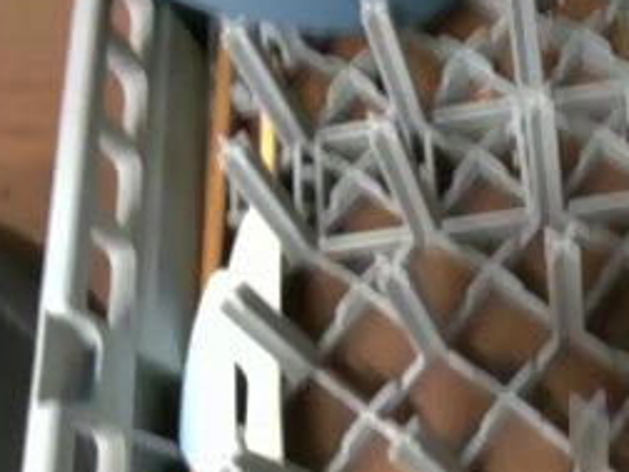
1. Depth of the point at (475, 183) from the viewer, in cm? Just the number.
34.4
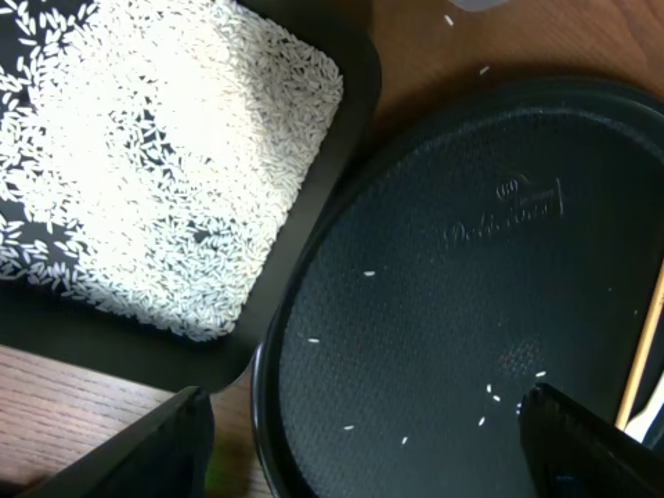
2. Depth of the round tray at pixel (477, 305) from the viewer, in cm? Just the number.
28.0
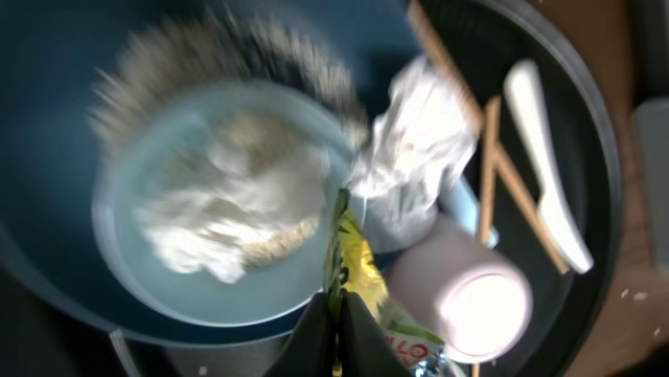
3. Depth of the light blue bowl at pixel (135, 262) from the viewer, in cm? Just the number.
16.2
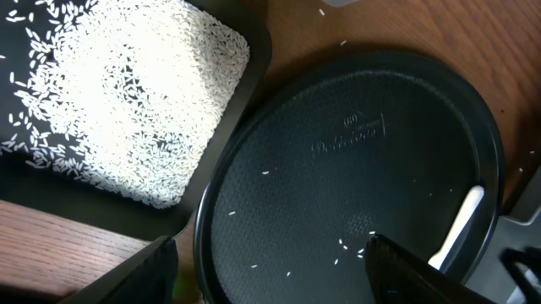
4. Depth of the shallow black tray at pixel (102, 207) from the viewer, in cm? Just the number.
21.3
